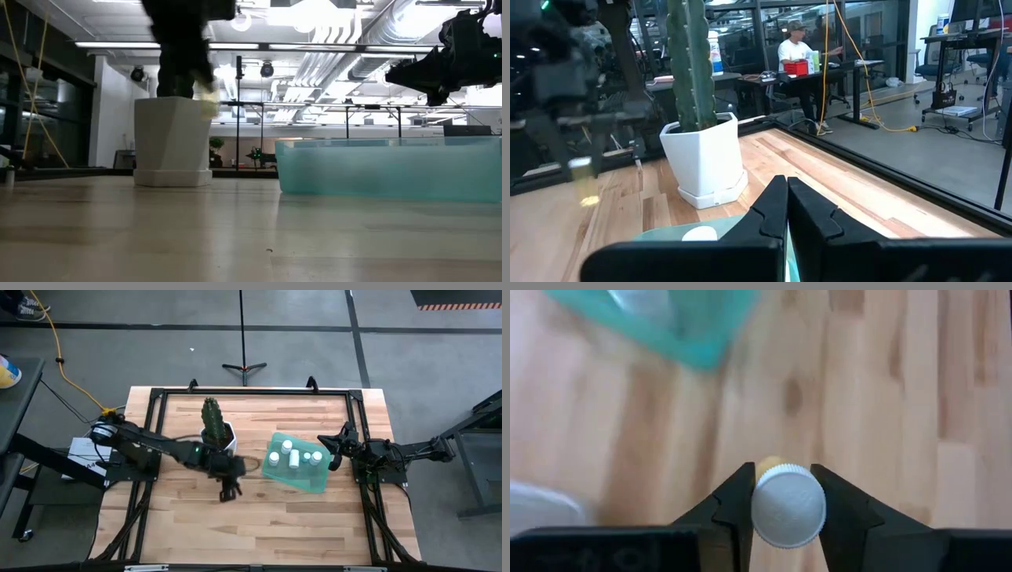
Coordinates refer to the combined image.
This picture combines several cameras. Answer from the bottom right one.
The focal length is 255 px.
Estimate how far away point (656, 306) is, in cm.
21.1
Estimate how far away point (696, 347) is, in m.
0.262
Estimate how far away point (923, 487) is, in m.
0.266
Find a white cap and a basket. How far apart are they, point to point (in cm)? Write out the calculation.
White cap: pixel (789, 488), depth ≈ 8.3 cm
Basket: pixel (698, 344), depth ≈ 26.3 cm
Difference in the image plane ≈ 13.4 cm
Depth difference = 26.3 - 8.3 = 18.0 cm
Distance = √(difference in the image plane² + depth difference²) = √(13.4² + 18.0²) = 22.4 cm
